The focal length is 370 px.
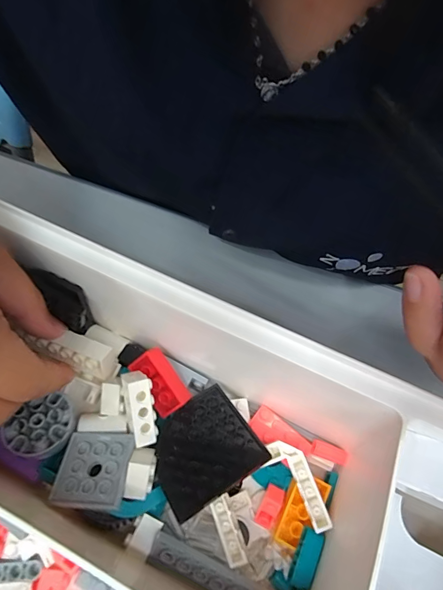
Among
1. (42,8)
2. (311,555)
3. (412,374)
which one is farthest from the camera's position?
(412,374)

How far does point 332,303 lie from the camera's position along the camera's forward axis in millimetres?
254

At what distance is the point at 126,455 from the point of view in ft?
0.544

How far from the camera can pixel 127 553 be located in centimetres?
15.5

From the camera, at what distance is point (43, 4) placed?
0.573 ft

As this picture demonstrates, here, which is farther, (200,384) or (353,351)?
(353,351)

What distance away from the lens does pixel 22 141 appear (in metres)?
0.526

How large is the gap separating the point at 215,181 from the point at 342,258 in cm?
8.7

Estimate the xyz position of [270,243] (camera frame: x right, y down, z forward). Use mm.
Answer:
(31, -32, 228)

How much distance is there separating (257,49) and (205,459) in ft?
0.599

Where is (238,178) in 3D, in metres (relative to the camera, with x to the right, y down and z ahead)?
(0.009, -0.063, 0.200)

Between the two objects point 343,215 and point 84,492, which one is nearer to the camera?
point 84,492

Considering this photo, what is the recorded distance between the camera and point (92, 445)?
17.1cm

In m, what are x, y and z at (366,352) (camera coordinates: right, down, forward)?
(0.093, 0.037, 0.235)

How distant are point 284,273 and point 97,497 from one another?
179 millimetres

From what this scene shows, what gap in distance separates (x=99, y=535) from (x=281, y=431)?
0.311 feet

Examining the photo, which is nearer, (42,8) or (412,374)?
(42,8)

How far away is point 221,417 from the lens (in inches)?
7.11

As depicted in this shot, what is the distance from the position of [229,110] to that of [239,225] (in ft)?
0.223

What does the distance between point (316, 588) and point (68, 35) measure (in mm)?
273

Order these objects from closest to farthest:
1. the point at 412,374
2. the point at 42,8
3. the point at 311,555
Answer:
the point at 311,555, the point at 42,8, the point at 412,374

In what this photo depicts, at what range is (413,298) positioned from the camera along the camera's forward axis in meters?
0.123

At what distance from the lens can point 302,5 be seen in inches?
6.03
